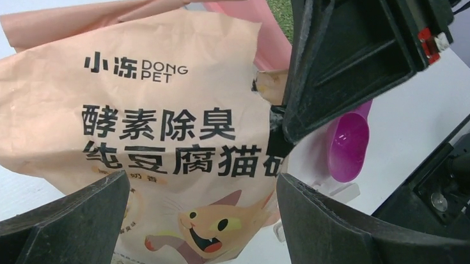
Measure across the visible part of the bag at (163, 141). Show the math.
Physical span ≈ 16.7 cm
Endpoints: (8, 168), (269, 124)
Span in pixels = √((269 − 8)² + (168 − 124)²) = 265 px
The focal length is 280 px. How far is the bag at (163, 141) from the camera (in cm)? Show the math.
Depth = focal length × physical span / span in pixels = 280 × 16.7 / 265 = 17.6 cm
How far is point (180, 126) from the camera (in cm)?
18.2
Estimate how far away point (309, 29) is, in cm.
16.5
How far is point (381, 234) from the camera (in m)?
0.067
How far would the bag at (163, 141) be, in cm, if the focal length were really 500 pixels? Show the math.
Depth = focal length × physical span / span in pixels = 500 × 16.7 / 265 = 31.5 cm
